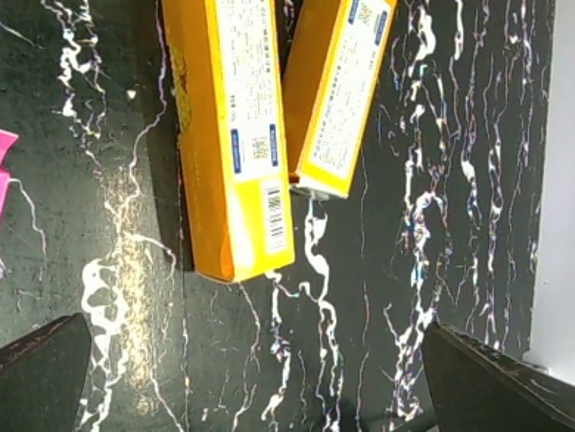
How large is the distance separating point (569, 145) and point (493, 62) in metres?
0.193

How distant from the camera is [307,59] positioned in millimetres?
368

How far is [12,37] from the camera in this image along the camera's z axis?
264 millimetres

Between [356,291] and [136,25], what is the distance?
259 millimetres

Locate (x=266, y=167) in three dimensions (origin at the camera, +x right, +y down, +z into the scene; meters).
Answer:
(-0.012, -0.027, 0.327)

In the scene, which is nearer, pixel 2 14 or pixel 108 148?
pixel 2 14

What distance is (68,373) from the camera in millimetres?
129

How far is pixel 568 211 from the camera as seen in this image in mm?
715

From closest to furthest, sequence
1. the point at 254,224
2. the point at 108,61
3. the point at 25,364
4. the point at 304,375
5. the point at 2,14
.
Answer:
1. the point at 25,364
2. the point at 2,14
3. the point at 108,61
4. the point at 254,224
5. the point at 304,375

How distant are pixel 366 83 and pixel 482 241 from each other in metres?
0.295

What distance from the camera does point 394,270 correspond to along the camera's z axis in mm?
495

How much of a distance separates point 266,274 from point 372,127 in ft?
0.495

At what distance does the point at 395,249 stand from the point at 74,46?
0.308 metres

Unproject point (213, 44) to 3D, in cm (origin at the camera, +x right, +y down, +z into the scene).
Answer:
(-3.8, -8.6, 29.5)

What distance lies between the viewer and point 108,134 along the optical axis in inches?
11.85

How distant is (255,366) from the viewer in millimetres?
390

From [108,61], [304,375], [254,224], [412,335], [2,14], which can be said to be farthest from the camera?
[412,335]

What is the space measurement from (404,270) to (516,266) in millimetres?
230

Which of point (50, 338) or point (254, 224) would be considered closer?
point (50, 338)

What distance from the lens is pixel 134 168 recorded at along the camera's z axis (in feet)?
1.029

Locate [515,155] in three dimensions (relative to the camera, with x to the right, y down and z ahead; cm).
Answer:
(24.6, -6.5, 63.7)

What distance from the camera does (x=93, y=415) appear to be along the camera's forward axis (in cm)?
30.6
